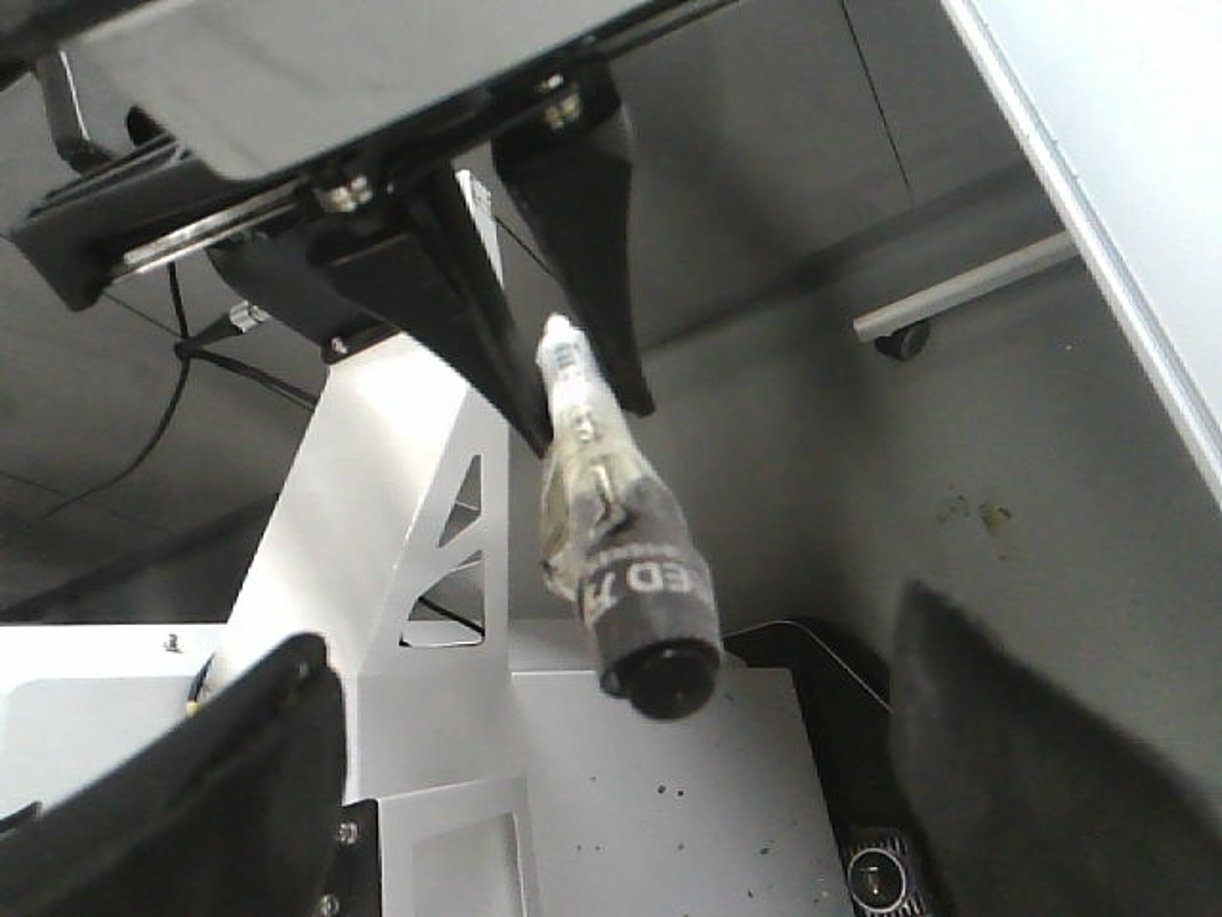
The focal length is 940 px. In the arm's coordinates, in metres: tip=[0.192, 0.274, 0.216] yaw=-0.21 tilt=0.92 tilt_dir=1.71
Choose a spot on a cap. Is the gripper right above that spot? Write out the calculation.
Cap: at (663, 679)
Where the gripper would land: (663, 711)
Gap right in the image: about 0.000 m
Gap up in the image: about 0.004 m
Image right, in the arm's axes = (cos(yaw), sin(yaw)) = (cos(-0.21), sin(-0.21)) = (0.978, -0.208)
Image up, in the arm's axes = (-sin(yaw), cos(yaw)) = (0.208, 0.978)
Move = gap right * image right + gap up * image up = 0.000 * (0.978, -0.208) + 0.004 * (0.208, 0.978) = (0.001, 0.004) m
Goal = tip + move = (0.192, 0.274) + (0.001, 0.004) = (0.193, 0.278) m
Length of the move = sqrt(0.001^2 + 0.004^2) = 0.004 m
Lined up (within 0.02 m)? 0.004 < 0.02, so yes
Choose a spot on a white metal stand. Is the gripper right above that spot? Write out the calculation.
White metal stand: at (442, 554)
Where the gripper would land: (663, 711)
Gap right in the image: about -0.246 m
Gap up in the image: about 0.159 m
Image right, in the arm's axes = (cos(yaw), sin(yaw)) = (cos(-0.21), sin(-0.21)) = (0.978, -0.208)
Image up, in the arm's axes = (-sin(yaw), cos(yaw)) = (0.208, 0.978)
Move = gap right * image right + gap up * image up = -0.246 * (0.978, -0.208) + 0.159 * (0.208, 0.978) = (-0.208, 0.207) m
Goal = tip + move = (0.192, 0.274) + (-0.208, 0.207) = (-0.016, 0.481) m
Length of the move = sqrt((-0.208)^2 + 0.207^2) = 0.293 m
Lined up (within 0.02 m)? 0.293 >= 0.02, so no
